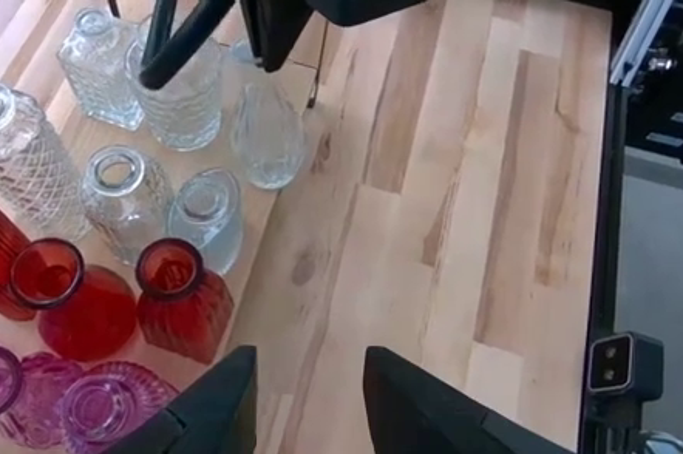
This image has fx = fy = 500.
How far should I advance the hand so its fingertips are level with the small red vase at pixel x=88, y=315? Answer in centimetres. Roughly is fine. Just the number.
20
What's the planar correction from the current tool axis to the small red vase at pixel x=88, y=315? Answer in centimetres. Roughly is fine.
13 to the left, 7 down
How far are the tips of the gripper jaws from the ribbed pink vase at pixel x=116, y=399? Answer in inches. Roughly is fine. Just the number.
6
